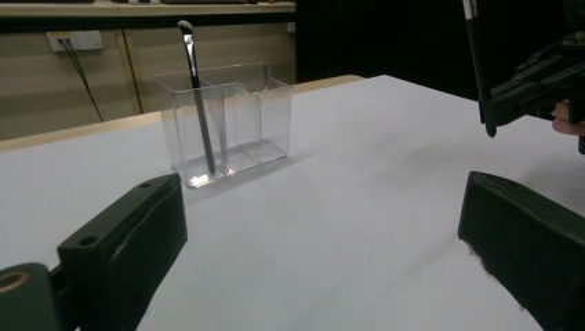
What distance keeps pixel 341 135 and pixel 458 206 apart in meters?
0.18

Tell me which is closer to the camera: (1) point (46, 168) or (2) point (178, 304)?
(2) point (178, 304)

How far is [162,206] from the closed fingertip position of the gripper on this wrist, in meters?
0.06

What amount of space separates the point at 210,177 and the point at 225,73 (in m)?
0.12

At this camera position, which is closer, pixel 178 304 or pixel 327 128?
pixel 178 304

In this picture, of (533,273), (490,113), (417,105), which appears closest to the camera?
(533,273)

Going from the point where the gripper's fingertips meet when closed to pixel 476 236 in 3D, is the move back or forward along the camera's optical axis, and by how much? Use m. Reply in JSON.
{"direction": "back", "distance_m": 0.030}

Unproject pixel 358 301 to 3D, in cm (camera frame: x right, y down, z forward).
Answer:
(4.4, 9.3, 20.3)

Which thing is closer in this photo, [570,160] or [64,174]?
[64,174]

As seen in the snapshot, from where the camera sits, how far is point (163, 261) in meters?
0.08

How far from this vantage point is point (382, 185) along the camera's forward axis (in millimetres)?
323

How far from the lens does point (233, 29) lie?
1593mm

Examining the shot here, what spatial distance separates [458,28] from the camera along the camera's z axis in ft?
3.40

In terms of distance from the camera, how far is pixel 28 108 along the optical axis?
1154 millimetres

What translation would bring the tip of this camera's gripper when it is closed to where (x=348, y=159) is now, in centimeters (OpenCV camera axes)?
(5.8, -1.5, 25.4)

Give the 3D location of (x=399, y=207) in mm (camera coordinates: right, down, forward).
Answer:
(104, 41, 292)

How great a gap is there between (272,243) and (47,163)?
0.907 ft

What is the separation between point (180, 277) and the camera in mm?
212

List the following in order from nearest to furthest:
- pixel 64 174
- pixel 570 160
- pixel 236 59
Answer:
pixel 64 174 < pixel 570 160 < pixel 236 59

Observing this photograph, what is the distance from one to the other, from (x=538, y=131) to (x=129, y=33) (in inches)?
57.55

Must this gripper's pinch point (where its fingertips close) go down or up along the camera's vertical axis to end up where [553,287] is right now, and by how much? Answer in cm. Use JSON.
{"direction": "down", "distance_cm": 1.8}

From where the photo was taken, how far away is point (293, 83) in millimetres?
2030

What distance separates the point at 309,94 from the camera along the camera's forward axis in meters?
0.57

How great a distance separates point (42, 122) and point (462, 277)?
1525mm

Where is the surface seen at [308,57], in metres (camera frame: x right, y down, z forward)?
(0.076, -0.540, 1.492)

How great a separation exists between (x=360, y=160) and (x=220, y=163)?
0.17m

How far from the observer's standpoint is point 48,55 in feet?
3.70
